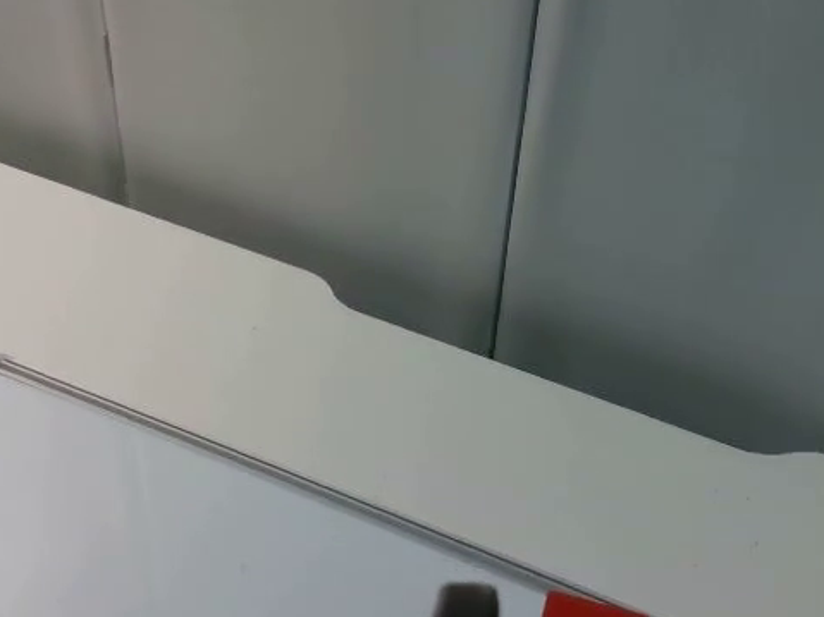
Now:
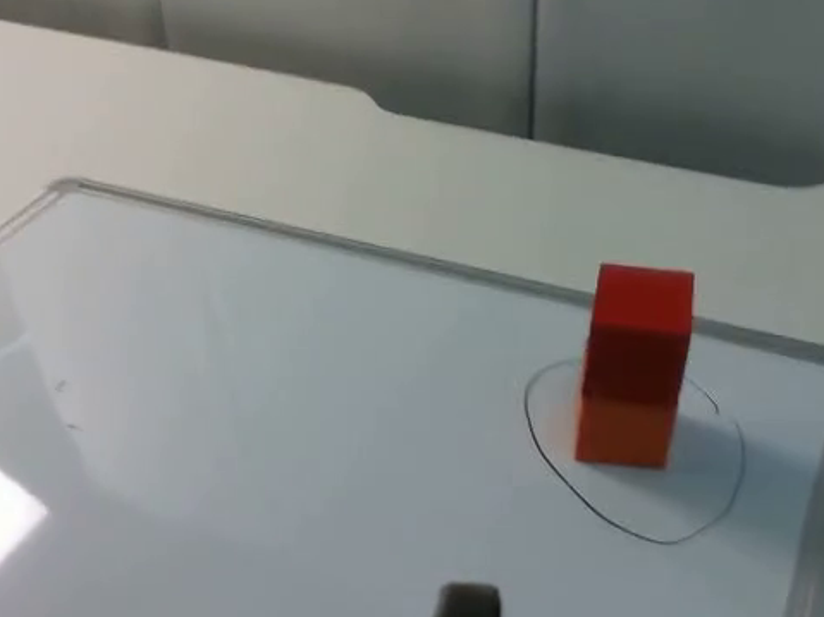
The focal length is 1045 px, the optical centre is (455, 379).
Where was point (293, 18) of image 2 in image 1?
[261, 190]
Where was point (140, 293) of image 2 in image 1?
[41, 512]
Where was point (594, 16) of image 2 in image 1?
[571, 244]
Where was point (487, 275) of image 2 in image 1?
[428, 530]
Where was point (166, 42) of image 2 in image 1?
[124, 193]
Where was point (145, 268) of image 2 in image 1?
[53, 480]
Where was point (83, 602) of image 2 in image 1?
out of view
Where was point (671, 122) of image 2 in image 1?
[640, 358]
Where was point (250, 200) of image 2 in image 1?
[184, 401]
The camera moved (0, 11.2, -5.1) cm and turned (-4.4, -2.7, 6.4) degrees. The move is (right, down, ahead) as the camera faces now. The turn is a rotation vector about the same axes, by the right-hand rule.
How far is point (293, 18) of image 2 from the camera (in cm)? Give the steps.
Same point in image 1: (261, 190)
Lens distortion: small
With the camera's turn undone = (261, 190) rotated by (4.4, 2.7, -6.4) degrees = (284, 128)
Disparity in y = 128 − 18 = 110 px
Pixels from centre = 128 − 379 = -251 px
Depth = (focal length × move down − pixels from centre × move ahead) / disparity = (1045 × 11.2 − (-251) × (-5.1)) / 110 = (11704 − 1280.1) / 110 = 10423.9 / 110 = 94.8 cm
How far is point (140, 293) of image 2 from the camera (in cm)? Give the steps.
Same point in image 1: (41, 512)
Lens distortion: small
With the camera's turn undone = (41, 512) rotated by (4.4, 2.7, -6.4) degrees = (112, 471)
Disparity in y = 471 − 293 = 178 px
Pixels from centre = 471 − 379 = 92 px
Depth = (focal length × move down − pixels from centre × move ahead) / disparity = (1045 × 11.2 − 92 × (-5.1)) / 178 = (11704 − (-469.2)) / 178 = 12173.2 / 178 = 68.4 cm
